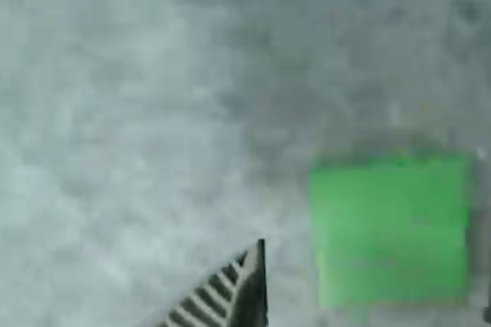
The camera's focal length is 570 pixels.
**Looking at the picture, what's the actual width of the square at column 391, row 217?**
3.9cm

